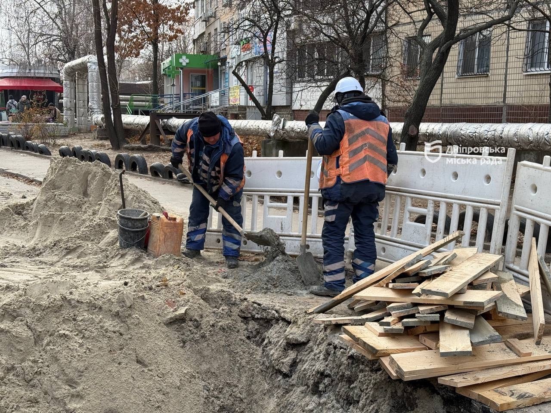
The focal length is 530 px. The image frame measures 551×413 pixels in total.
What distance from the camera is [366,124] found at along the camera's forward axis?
4.76 meters

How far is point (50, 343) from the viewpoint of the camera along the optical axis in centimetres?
397

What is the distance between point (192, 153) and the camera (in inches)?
227

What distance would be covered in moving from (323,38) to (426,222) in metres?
9.67

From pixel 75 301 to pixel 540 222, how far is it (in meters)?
3.73

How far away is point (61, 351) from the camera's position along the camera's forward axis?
3.93m

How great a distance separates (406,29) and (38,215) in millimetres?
14359

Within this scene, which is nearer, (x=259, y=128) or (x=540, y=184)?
(x=540, y=184)

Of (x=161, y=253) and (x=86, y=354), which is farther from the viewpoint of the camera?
(x=161, y=253)

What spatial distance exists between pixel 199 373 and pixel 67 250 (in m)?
2.49

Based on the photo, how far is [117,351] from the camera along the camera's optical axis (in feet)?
13.3

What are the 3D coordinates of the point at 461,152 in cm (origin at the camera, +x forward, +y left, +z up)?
(1075, -376, 109)

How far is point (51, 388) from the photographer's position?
3.77 metres

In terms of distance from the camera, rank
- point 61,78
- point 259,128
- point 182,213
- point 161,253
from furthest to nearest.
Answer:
point 61,78
point 259,128
point 182,213
point 161,253

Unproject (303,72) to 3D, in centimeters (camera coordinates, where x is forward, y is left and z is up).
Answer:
(1567, -82, 395)

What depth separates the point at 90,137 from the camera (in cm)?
2348

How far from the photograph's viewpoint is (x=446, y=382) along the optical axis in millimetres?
3014

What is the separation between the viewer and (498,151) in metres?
10.2

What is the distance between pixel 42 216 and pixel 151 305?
295 cm

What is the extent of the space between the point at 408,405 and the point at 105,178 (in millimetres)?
5034

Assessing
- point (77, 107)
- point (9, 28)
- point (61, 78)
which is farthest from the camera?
point (61, 78)

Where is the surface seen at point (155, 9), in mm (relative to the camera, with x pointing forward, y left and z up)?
(29562, 6665, 10972)

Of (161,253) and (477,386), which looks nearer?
(477,386)
